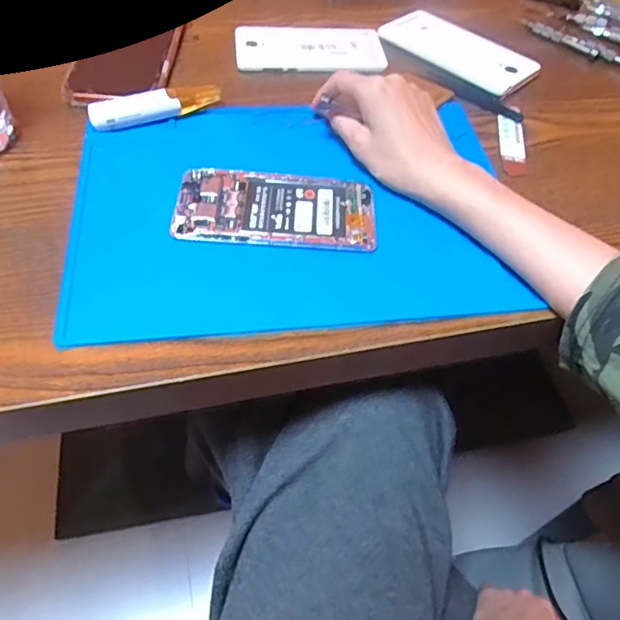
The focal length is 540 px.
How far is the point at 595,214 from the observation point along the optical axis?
1.357 feet

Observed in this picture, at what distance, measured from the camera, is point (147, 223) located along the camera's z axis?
1.240ft

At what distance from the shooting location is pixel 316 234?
378 mm

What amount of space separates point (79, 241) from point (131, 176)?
0.074m

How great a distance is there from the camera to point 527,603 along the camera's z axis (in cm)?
46.7

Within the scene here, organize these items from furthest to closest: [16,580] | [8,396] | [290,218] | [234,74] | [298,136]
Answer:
[16,580] → [234,74] → [298,136] → [290,218] → [8,396]

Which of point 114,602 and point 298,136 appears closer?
point 298,136

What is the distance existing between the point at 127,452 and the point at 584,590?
29.79 inches

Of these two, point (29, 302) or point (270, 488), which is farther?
point (270, 488)

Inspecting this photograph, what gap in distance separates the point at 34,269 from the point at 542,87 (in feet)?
1.552

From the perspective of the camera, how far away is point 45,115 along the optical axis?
44.3cm

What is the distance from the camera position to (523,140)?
46.6 centimetres

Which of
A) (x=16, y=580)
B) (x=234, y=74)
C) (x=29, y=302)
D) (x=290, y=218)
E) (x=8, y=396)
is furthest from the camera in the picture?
(x=16, y=580)

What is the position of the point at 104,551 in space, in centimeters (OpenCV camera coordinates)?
(-36.4, 42.9, 95.6)

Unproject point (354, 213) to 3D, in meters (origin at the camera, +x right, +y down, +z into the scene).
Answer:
(0.032, -0.070, 0.392)

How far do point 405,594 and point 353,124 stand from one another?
1.131 feet

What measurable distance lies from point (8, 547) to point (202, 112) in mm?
871

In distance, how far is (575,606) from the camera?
534 mm

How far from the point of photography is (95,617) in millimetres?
912

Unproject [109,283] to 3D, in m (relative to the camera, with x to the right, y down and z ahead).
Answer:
(-0.129, -0.017, 0.346)

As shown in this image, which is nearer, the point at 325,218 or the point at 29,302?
the point at 29,302

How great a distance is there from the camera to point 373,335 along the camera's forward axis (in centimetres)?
33.8

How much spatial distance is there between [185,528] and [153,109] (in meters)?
0.771
